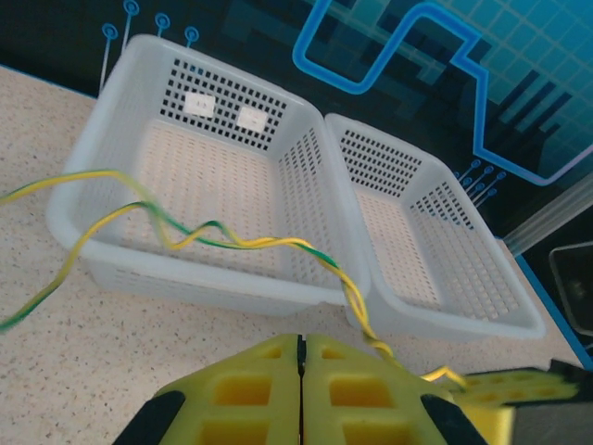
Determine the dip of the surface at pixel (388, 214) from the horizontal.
1°.
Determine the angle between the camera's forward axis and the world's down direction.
52°.
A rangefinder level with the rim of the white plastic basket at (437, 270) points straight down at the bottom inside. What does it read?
0.098 metres.
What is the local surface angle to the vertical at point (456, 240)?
14°.
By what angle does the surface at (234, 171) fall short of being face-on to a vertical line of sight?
0°.
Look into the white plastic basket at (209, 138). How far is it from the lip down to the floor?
0.099 metres.
